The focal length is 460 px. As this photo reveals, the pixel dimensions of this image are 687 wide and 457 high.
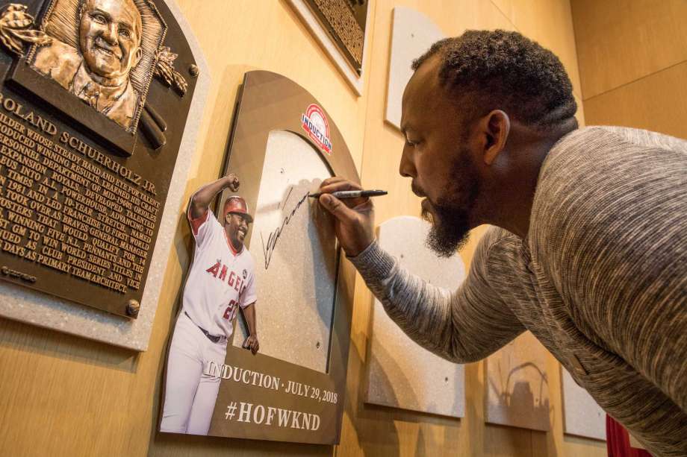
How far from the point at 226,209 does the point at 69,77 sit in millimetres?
289

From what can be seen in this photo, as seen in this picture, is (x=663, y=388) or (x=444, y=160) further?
(x=444, y=160)

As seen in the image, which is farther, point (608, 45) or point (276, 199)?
point (608, 45)

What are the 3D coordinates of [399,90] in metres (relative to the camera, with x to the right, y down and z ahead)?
(0.18, -0.43, 1.43)

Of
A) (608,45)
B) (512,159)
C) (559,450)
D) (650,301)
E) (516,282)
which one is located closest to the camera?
(650,301)

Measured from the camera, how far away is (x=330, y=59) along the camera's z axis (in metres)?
1.16

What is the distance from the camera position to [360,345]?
109cm

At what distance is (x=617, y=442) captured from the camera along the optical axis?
143 centimetres

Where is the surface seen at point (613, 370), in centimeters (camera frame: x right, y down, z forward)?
(39, 20, 66)

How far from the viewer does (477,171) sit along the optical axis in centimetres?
80

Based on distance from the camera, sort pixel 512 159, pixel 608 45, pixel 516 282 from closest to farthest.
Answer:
pixel 512 159, pixel 516 282, pixel 608 45

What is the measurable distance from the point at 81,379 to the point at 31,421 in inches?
2.5

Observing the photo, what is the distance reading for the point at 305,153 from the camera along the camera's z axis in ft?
3.28

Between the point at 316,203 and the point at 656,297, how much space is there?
2.29 feet

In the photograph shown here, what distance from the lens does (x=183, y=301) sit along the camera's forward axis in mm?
674

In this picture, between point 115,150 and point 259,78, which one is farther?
point 259,78

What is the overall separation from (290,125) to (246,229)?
268 mm

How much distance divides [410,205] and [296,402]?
73 centimetres

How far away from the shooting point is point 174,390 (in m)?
0.63

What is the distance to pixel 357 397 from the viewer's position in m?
1.05

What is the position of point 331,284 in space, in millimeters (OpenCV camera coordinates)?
(-28, 125, 1025)

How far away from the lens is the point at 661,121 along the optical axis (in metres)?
2.33

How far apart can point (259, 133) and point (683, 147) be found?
65cm
